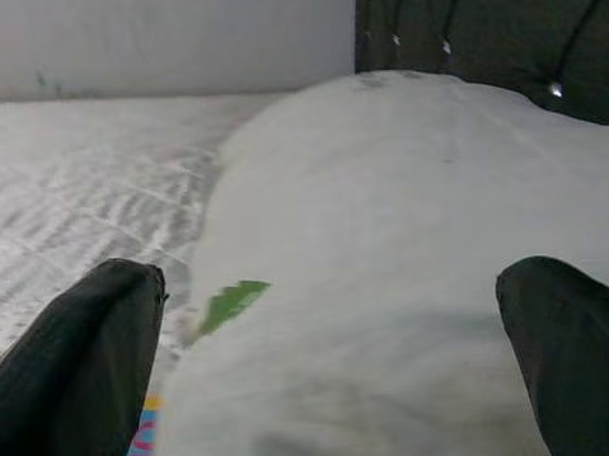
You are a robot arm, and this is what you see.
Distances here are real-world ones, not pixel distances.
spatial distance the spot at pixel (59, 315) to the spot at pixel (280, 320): 15.6 centimetres
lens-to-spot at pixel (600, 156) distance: 24.1 centimetres
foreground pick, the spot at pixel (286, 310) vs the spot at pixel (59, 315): The spot at pixel (59, 315)
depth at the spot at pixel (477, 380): 18.3 centimetres
